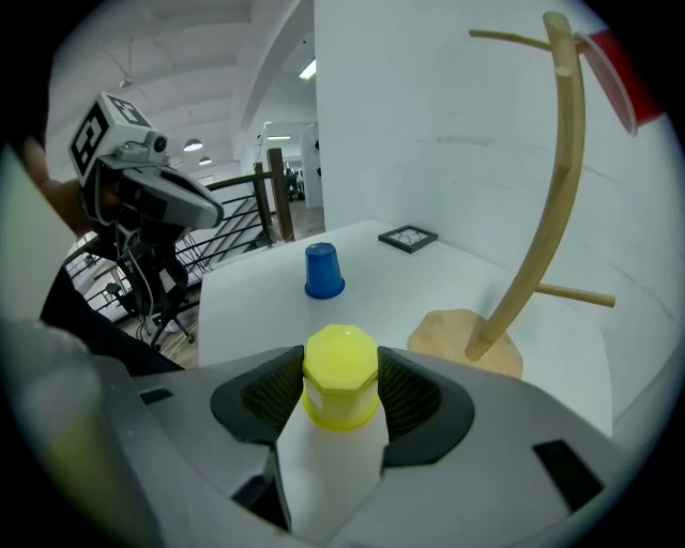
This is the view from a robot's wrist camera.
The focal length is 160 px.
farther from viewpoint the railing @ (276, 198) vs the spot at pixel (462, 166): The railing @ (276, 198)
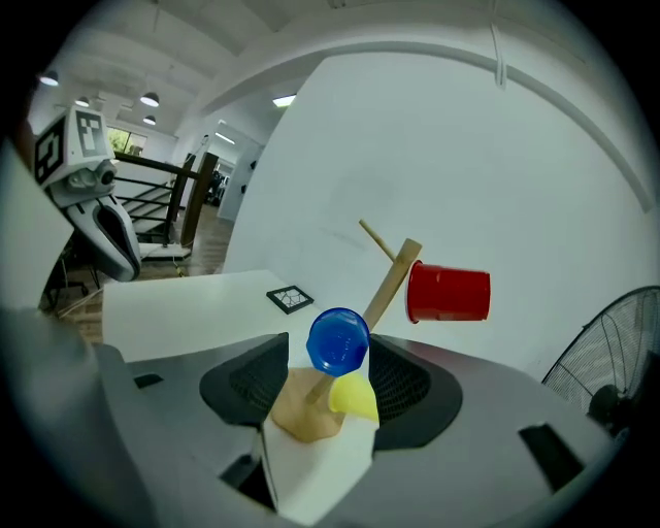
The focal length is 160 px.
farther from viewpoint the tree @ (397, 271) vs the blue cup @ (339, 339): The tree
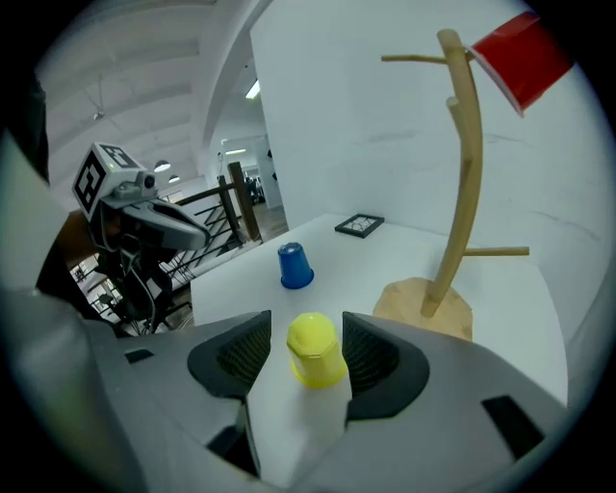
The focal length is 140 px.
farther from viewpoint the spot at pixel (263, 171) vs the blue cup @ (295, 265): The spot at pixel (263, 171)
